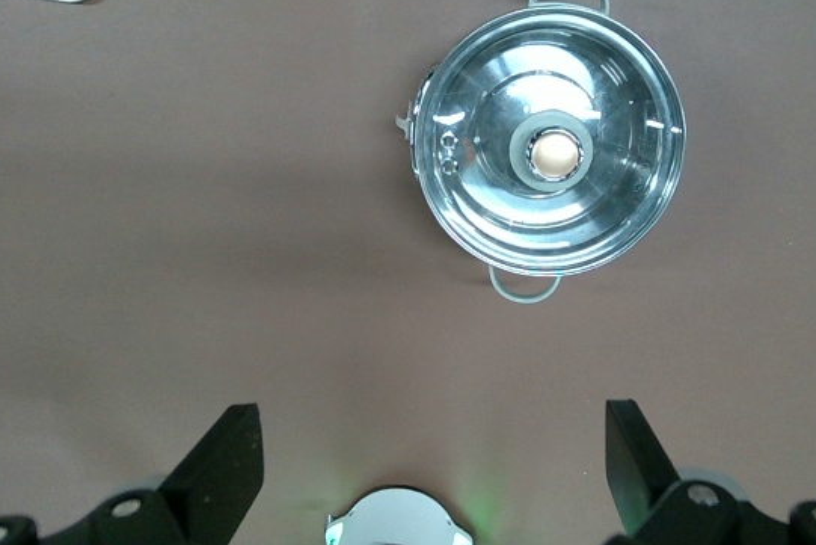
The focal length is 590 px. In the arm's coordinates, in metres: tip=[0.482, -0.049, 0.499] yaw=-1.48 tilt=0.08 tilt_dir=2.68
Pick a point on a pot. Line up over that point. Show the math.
Pot: pixel (545, 129)
Going straight down, the gripper lands at: (475, 177)
Offset right in the image ≈ 0.060 m
Offset up in the image ≈ 0.056 m
Image right, in the arm's axes = (cos(yaw), sin(yaw)) = (cos(-1.48), sin(-1.48)) = (0.091, -0.996)
Image up, in the arm's axes = (-sin(yaw), cos(yaw)) = (0.996, 0.091)
Move = offset right * image right + offset up * image up = 0.060 * (0.091, -0.996) + 0.056 * (0.996, 0.091) = (0.061, -0.055) m
New position = tip + move = (0.482, -0.049) + (0.061, -0.055) = (0.543, -0.104) m
Distance to move = sqrt(0.061^2 + (-0.055)^2) = 0.082 m
Lined up before the move (within 0.02 m)? 0.082 >= 0.02, so no
